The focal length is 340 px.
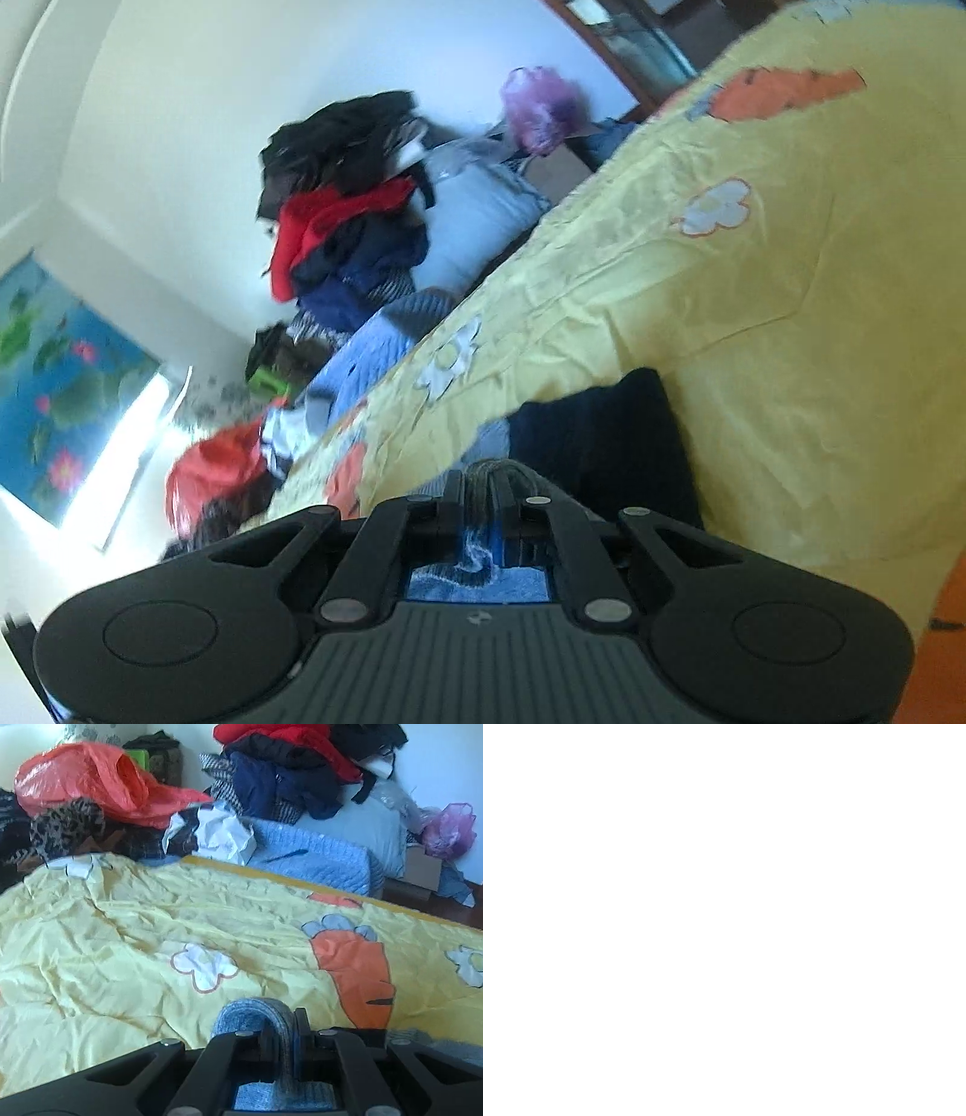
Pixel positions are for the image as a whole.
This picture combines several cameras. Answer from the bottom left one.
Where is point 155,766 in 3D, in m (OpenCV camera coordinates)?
(-0.613, -1.049, 2.103)

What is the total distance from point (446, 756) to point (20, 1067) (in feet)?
7.42

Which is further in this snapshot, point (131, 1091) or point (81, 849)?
point (81, 849)

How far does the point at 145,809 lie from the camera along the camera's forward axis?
69.0 centimetres

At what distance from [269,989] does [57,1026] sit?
203 millimetres

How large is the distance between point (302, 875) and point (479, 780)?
1.81 meters

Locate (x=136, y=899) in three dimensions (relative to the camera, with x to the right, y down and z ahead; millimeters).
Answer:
(-142, -28, 440)

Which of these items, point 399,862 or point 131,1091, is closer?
point 131,1091

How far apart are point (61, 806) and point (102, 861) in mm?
181

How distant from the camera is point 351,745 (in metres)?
1.41

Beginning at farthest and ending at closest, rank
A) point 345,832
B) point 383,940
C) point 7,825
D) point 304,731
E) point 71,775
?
1. point 345,832
2. point 304,731
3. point 71,775
4. point 7,825
5. point 383,940

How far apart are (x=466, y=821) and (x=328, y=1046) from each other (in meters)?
1.91

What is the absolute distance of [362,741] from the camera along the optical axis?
142.5 centimetres

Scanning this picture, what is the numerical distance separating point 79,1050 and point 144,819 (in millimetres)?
544

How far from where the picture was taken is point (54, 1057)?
23.4 cm

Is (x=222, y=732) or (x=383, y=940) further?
(x=222, y=732)

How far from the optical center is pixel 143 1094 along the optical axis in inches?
2.53

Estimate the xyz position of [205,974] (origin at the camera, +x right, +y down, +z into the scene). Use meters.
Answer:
(-0.035, 0.051, 0.317)

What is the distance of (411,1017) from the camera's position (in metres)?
0.29

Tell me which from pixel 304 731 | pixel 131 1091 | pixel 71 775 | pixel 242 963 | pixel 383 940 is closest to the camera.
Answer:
pixel 131 1091

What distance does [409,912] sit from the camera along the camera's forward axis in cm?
50.0

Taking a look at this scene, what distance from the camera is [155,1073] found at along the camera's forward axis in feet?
0.24

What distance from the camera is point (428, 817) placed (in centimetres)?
161.5
